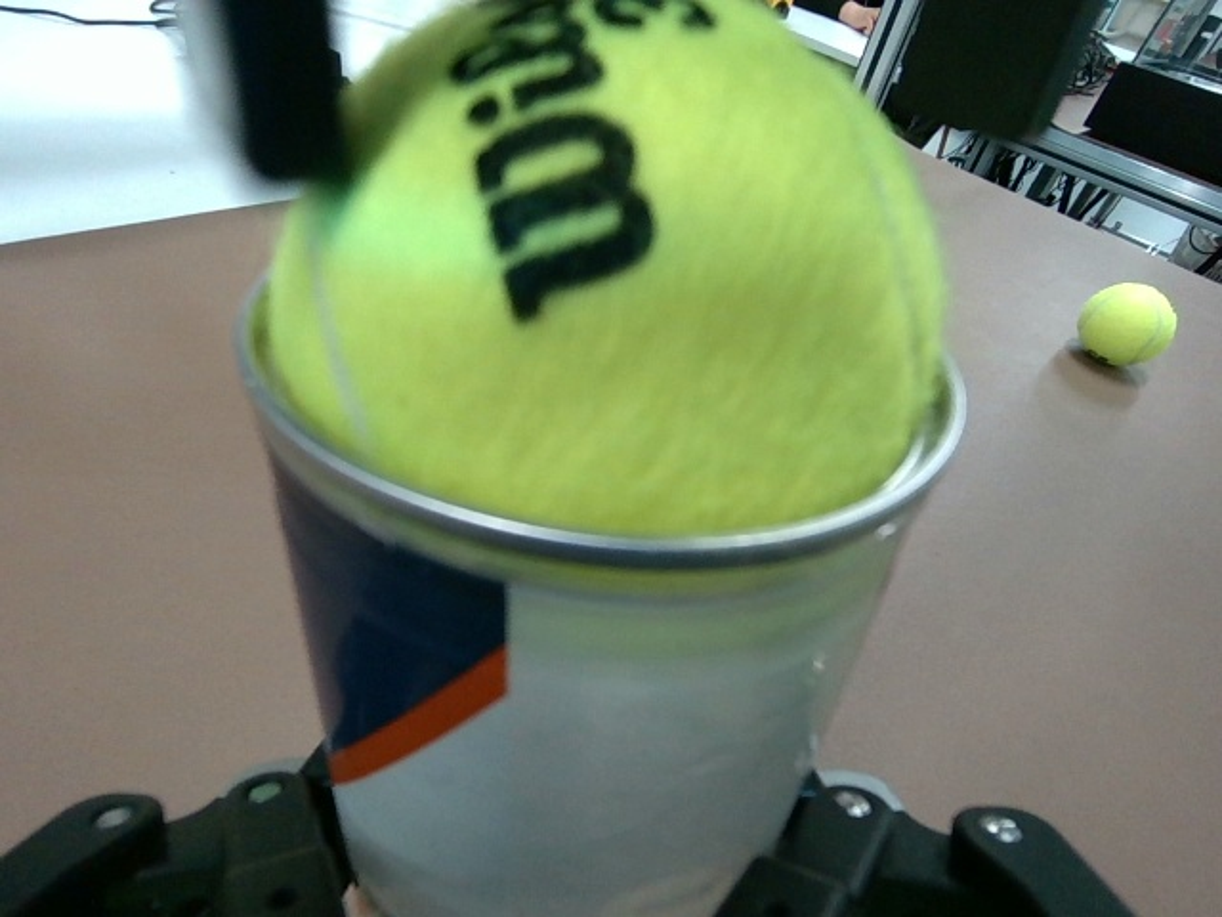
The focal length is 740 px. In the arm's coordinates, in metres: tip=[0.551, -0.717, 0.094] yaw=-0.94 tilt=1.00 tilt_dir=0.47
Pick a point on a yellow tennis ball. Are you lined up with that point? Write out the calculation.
Yellow tennis ball: at (611, 249)
Where the gripper would land, going straight down: (516, 906)
Offset right in the picture ~ -0.018 m, ignoring height (the point only appears right of the landing spot because of the viewpoint)
Offset up in the picture ~ -0.026 m, ignoring height (the point only appears above the landing spot because of the viewpoint)
Picture right, in the arm's axes = (cos(yaw), sin(yaw)) = (cos(-0.94), sin(-0.94)) = (0.590, -0.808)
Picture up, in the arm's axes = (-sin(yaw), cos(yaw)) = (0.808, 0.590)
Move = offset right * picture right + offset up * picture up = -0.018 * (0.590, -0.808) + (-0.026) * (0.808, 0.590) = (-0.032, -0.001) m
Target = tip + move = (0.551, -0.717) + (-0.032, -0.001) = (0.519, -0.718) m
Length of the move = sqrt((-0.032)**2 + (-0.001)**2) = 0.032 m
Lined up (within 0.02 m)? 0.032 >= 0.02, so no
